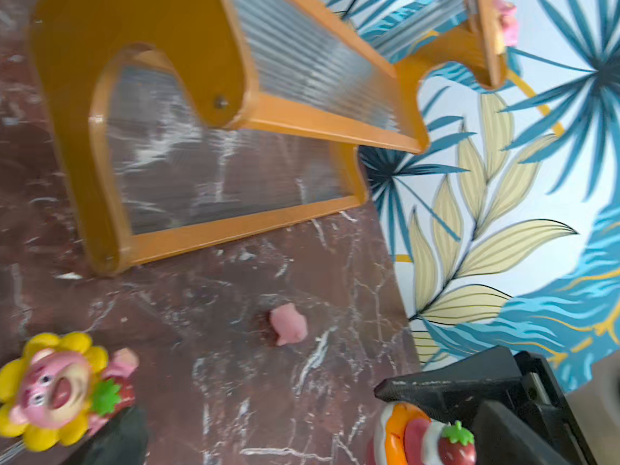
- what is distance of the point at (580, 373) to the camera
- roughly 65.2 cm
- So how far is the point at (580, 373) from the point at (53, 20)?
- roughly 85.9 cm
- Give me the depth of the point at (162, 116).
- roughly 35.6 cm
